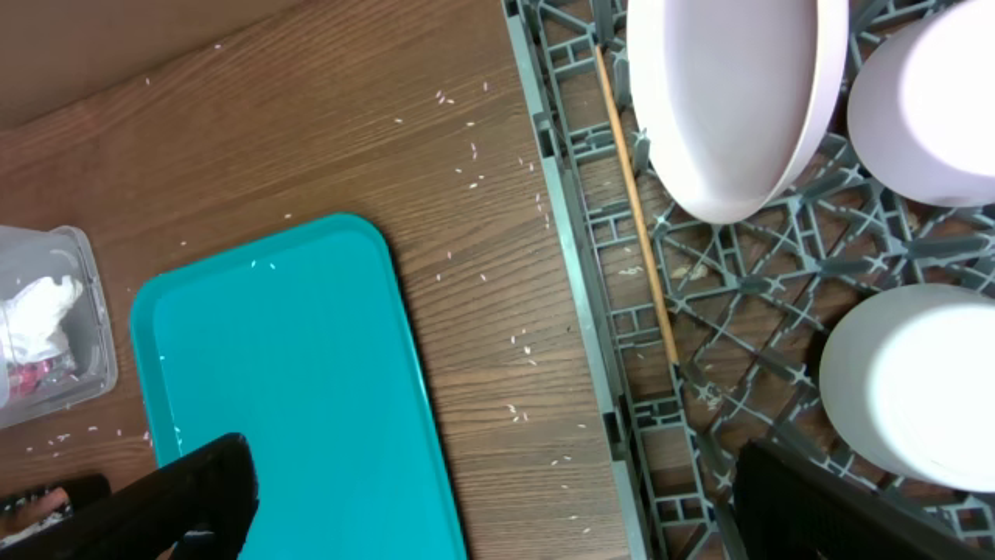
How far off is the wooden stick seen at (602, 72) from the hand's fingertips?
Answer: 35.1 centimetres in a straight line.
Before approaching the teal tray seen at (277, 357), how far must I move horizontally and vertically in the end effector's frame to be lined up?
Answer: Shift 20.9 centimetres to the left and 19.7 centimetres down.
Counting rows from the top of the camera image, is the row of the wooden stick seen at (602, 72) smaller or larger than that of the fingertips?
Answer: The row number is smaller for the wooden stick seen at (602, 72).
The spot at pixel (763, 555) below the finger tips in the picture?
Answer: Yes.
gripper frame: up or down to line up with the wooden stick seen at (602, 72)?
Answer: You'd move up.
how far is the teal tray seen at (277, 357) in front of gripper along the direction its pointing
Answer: 33.3 centimetres forward.
